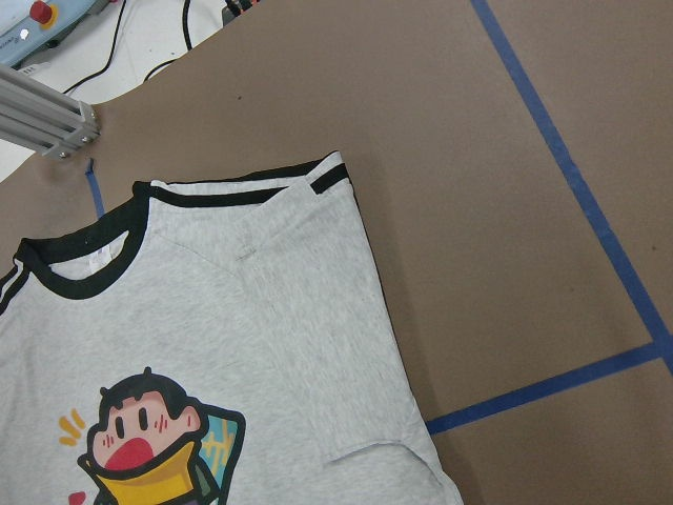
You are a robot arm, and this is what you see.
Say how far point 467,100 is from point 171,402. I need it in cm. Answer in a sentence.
Going straight from point 467,100 to point 171,402 covers 35.3 cm.
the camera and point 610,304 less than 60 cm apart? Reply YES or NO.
YES
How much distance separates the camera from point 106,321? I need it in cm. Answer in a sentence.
The range from the camera to point 106,321 is 46.9 cm.
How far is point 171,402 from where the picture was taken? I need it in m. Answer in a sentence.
In this image, the depth of point 171,402 is roughly 0.427 m.
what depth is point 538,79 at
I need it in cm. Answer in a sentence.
From the lens, point 538,79 is about 35.3 cm away.
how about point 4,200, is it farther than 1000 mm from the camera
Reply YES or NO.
NO
